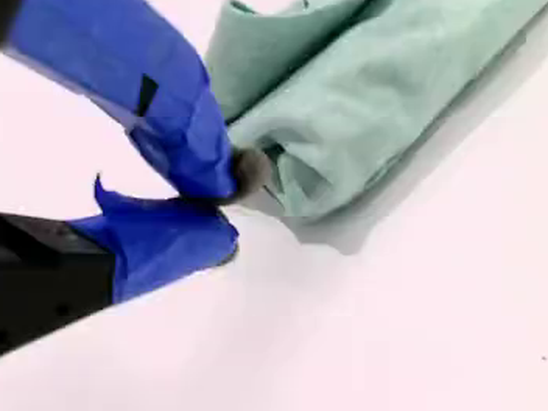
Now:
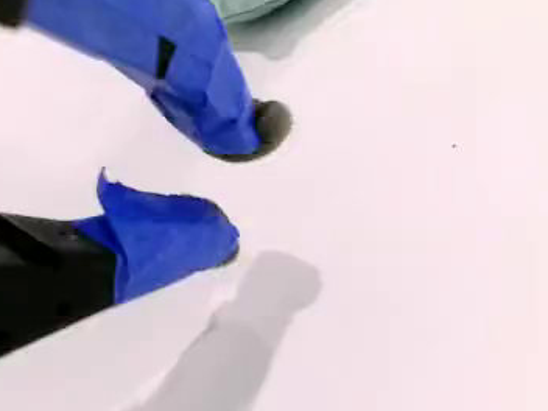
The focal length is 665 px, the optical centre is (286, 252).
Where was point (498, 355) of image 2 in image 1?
out of view
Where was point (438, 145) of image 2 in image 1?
[525, 361]
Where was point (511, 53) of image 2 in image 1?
out of view
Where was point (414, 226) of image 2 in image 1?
out of view
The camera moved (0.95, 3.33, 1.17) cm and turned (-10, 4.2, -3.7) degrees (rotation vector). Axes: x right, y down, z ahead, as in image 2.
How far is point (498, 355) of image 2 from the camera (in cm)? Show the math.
Same point in image 1: out of view, so can't triangulate
Depth ~ 12.9 cm
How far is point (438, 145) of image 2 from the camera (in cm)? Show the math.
Same point in image 1: (525, 361)
Lens distortion: too large to triangulate
Depth ~ 17.1 cm
